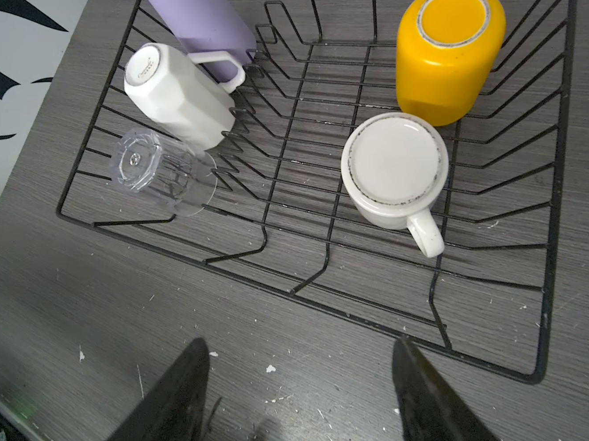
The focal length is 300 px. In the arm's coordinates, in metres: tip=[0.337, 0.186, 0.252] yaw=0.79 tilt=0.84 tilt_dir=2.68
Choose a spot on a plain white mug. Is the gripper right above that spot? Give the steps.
Plain white mug: at (396, 151)
Going straight down, the gripper lands at: (364, 319)
Offset right in the picture ~ 0.030 m
Offset up in the picture ~ 0.114 m
Picture right, in the arm's axes = (cos(yaw), sin(yaw)) = (cos(0.79), sin(0.79)) = (0.704, 0.710)
Picture up, in the arm's axes = (-sin(yaw), cos(yaw)) = (-0.710, 0.704)
Move = offset right * picture right + offset up * picture up = 0.030 * (0.704, 0.710) + 0.114 * (-0.710, 0.704) = (-0.060, 0.102) m
Target = tip + move = (0.337, 0.186) + (-0.060, 0.102) = (0.277, 0.288) m
Length of the move = sqrt((-0.060)**2 + 0.102**2) = 0.118 m
Lined up (within 0.02 m)? 0.118 >= 0.02, so no
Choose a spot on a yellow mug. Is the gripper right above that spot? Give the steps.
Yellow mug: at (452, 29)
Going straight down, the gripper lands at: (364, 319)
Offset right in the picture ~ 0.079 m
Offset up in the picture ~ 0.196 m
Picture right, in the arm's axes = (cos(yaw), sin(yaw)) = (cos(0.79), sin(0.79)) = (0.704, 0.710)
Picture up, in the arm's axes = (-sin(yaw), cos(yaw)) = (-0.710, 0.704)
Move = offset right * picture right + offset up * picture up = 0.079 * (0.704, 0.710) + 0.196 * (-0.710, 0.704) = (-0.084, 0.194) m
Target = tip + move = (0.337, 0.186) + (-0.084, 0.194) = (0.253, 0.380) m
Length of the move = sqrt((-0.084)**2 + 0.194**2) = 0.211 m
Lined up (within 0.02 m)? 0.211 >= 0.02, so no
